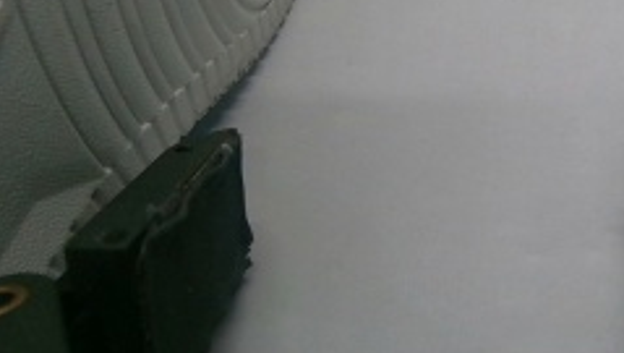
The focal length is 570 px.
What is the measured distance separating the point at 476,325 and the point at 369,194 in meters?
0.032

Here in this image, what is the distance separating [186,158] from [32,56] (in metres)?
0.023

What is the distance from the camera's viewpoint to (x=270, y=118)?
12.8cm

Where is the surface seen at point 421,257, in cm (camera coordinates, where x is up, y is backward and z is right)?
(-1.5, -10.3, 2.0)

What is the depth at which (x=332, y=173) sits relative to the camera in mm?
117

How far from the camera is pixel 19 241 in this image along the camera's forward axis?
0.085 meters

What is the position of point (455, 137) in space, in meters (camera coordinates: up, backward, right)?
(0.008, -0.117, 0.030)

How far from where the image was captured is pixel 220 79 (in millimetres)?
122

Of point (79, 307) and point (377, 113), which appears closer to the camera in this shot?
point (79, 307)

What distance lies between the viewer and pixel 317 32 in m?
0.141

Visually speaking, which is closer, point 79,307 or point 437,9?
point 79,307

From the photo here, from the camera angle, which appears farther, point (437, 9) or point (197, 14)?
point (437, 9)

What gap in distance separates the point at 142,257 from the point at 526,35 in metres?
0.104

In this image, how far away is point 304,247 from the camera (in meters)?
0.109

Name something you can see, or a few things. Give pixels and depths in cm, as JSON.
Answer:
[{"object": "pale blue table mat", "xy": [481, 77], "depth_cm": 12.4}]

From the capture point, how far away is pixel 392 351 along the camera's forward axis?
0.313 feet

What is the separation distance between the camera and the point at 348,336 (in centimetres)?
9.8

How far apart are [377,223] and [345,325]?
0.78 inches
